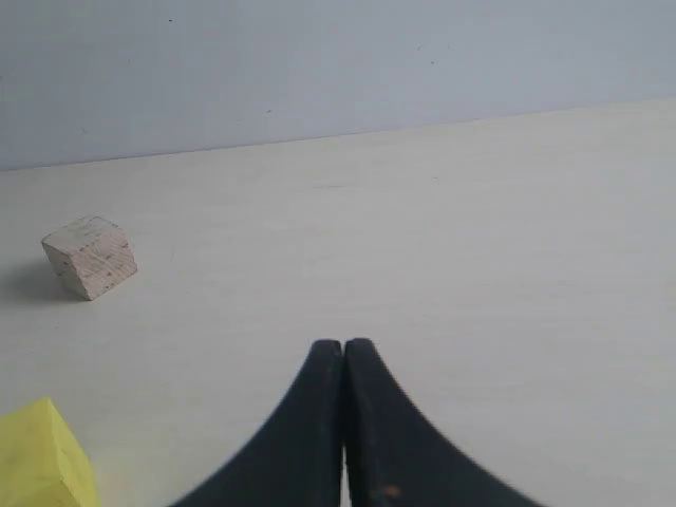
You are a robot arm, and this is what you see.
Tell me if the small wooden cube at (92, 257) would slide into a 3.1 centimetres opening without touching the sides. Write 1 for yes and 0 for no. 0
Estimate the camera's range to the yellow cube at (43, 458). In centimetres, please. 24.5
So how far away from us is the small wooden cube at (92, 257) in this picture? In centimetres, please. 43.8
